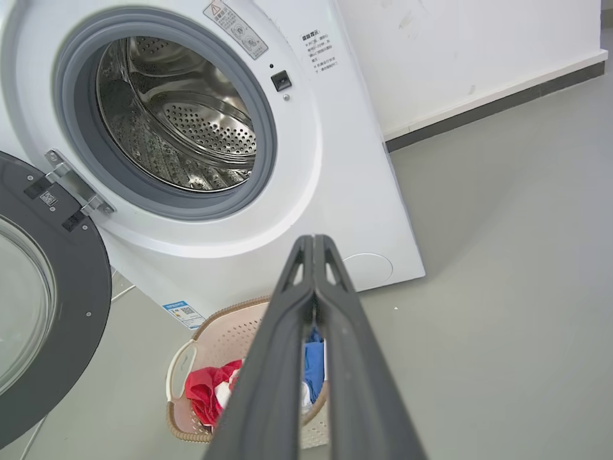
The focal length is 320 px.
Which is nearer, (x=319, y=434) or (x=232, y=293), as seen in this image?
(x=319, y=434)

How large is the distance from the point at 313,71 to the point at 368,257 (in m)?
0.349

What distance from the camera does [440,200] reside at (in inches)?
32.57

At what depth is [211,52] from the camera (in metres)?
0.405

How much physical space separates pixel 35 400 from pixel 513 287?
0.841 meters

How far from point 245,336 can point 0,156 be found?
520 millimetres

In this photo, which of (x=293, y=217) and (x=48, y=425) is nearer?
(x=293, y=217)

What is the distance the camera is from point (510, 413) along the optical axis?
0.448 m

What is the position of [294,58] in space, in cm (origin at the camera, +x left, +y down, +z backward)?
(1.7, -22.1, -40.3)

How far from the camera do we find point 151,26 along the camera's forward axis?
388mm

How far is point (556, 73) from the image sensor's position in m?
0.891

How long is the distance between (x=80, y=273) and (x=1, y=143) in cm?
24.5

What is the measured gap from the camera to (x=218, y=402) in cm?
53.7

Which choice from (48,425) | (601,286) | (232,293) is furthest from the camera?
(48,425)

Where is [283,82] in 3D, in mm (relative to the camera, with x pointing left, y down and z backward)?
(32, -201, -427)

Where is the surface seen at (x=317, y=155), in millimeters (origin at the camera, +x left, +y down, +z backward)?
(-16, -115, -485)

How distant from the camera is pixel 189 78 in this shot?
0.789 m

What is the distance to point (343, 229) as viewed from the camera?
56.9cm

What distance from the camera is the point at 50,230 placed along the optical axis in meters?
0.504

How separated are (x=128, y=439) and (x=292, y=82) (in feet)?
2.715

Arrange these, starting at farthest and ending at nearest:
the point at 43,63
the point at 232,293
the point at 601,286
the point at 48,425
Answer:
1. the point at 48,425
2. the point at 232,293
3. the point at 601,286
4. the point at 43,63

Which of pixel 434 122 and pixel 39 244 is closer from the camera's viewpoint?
pixel 39 244

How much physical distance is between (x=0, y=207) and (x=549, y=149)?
3.720 ft
